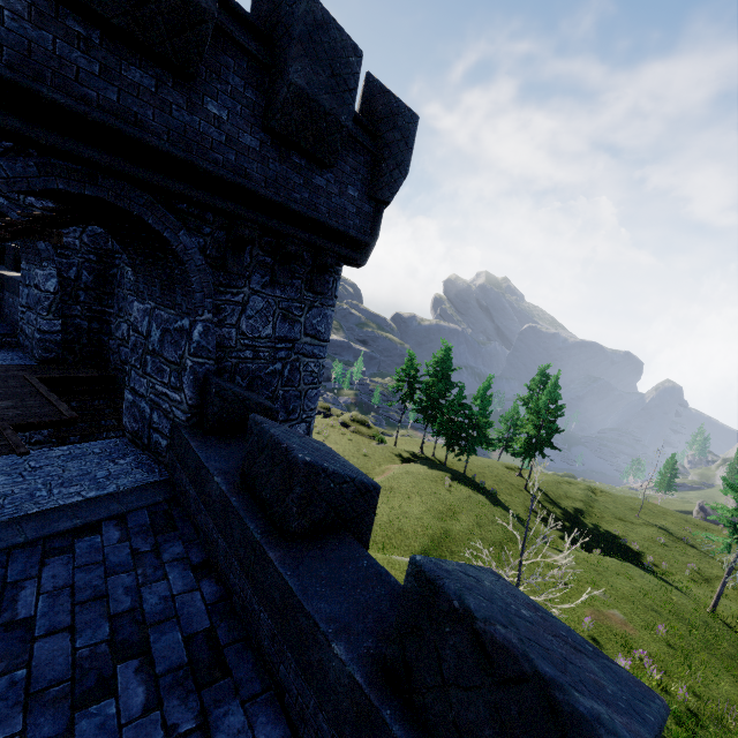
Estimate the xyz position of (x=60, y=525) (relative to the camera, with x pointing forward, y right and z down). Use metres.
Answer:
(4.75, -3.97, 2.01)

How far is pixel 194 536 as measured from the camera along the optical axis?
5086 millimetres

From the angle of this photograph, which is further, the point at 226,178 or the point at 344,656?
the point at 226,178

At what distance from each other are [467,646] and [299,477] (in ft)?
6.76

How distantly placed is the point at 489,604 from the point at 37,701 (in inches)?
143

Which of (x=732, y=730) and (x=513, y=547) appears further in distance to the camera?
(x=513, y=547)

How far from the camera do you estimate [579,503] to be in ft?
131

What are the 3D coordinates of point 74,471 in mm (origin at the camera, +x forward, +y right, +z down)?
(5941, -4744, 1643)

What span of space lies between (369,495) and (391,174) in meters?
6.50

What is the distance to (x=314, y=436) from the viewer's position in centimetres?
4384

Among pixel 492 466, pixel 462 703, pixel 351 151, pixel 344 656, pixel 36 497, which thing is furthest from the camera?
pixel 492 466

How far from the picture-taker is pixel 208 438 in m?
5.79

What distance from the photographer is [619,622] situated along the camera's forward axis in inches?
789

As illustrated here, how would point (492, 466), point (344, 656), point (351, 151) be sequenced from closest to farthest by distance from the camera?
1. point (344, 656)
2. point (351, 151)
3. point (492, 466)

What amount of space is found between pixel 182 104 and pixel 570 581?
2734cm

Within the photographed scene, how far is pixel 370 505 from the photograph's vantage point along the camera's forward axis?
441 centimetres

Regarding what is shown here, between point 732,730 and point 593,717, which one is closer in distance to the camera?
point 593,717

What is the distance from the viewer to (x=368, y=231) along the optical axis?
8.04 metres

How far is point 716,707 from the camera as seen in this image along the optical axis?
16.3m

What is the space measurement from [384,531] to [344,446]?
18.9 m

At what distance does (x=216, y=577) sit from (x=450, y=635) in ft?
11.2

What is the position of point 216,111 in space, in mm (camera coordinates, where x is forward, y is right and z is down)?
(4934, -2043, -3446)

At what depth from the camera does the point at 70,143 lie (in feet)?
12.9
